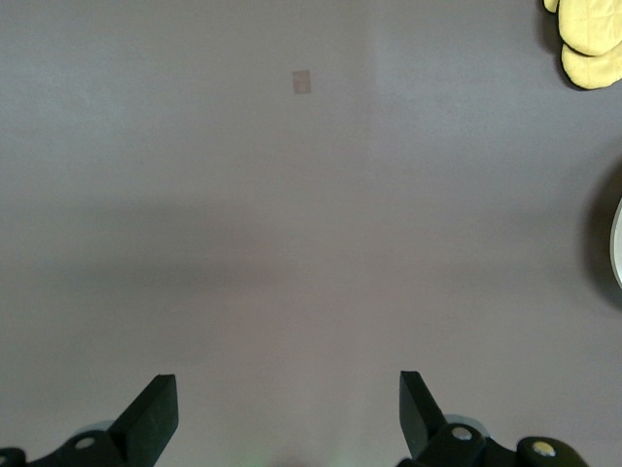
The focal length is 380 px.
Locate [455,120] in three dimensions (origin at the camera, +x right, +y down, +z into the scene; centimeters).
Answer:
(19.8, -16.5, 52.5)

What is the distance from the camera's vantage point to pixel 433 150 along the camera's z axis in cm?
53.5

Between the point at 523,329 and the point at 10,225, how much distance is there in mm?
806

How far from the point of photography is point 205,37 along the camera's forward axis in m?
0.495

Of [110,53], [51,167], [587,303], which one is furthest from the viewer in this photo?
[587,303]

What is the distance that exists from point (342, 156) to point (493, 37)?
25.4 centimetres

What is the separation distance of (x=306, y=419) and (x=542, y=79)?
0.635 meters

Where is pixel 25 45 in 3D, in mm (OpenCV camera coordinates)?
(-380, -254, 494)

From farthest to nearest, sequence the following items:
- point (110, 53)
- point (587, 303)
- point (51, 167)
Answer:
point (587, 303) > point (51, 167) > point (110, 53)

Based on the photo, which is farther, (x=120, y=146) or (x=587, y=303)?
(x=587, y=303)

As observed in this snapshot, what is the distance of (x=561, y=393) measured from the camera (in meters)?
0.636

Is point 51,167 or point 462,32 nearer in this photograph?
point 462,32

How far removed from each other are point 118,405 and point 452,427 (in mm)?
676

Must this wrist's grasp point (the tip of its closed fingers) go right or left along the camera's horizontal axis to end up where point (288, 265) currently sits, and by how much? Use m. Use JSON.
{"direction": "left", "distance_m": 0.029}

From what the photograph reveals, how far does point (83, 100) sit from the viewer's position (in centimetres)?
51.1

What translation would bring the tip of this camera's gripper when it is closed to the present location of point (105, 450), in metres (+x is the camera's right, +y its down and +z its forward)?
(-0.045, -0.005, -0.064)

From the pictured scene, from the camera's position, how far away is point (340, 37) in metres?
0.497

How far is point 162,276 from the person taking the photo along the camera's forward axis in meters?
0.573

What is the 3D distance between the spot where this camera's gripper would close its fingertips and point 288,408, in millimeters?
521

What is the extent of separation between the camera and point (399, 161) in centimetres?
53.7

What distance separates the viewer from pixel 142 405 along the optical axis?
0.124 meters

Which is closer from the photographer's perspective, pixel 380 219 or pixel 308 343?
pixel 380 219

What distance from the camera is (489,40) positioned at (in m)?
0.502

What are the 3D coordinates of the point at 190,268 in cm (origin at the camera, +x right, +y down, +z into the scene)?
(-18.8, 4.6, 57.0)

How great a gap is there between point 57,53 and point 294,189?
14.25 inches

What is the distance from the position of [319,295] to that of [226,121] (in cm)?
28.8

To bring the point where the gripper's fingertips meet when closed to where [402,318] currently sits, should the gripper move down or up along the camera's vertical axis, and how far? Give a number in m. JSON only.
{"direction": "down", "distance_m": 0.066}
